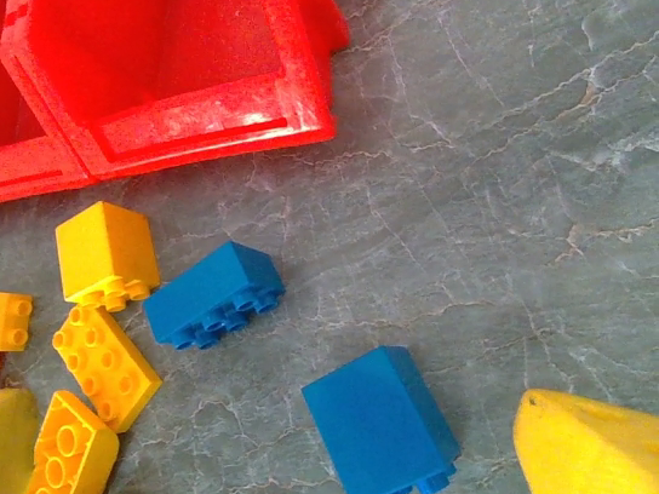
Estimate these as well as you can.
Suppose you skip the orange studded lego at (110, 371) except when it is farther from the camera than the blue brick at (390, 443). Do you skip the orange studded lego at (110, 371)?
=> no
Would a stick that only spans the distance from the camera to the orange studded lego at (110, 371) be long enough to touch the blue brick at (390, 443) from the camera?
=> yes
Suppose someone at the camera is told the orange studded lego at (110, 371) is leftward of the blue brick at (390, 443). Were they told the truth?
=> yes
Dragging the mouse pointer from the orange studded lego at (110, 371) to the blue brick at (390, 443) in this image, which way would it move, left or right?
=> right
